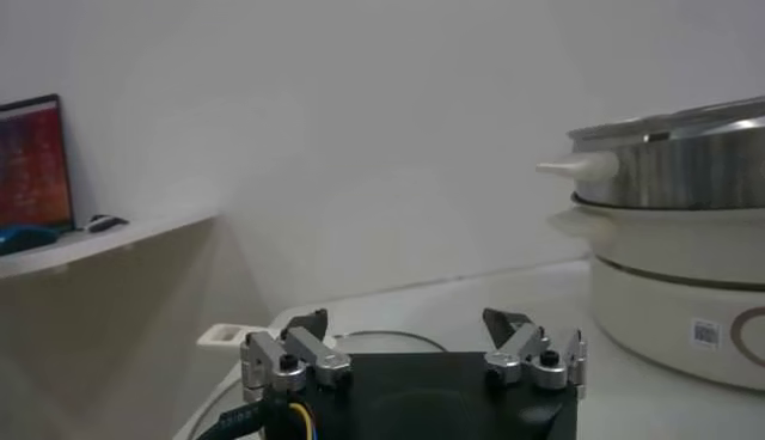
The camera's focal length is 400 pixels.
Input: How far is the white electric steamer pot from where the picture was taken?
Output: 29.6 cm
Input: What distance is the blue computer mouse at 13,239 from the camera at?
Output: 46.1 cm
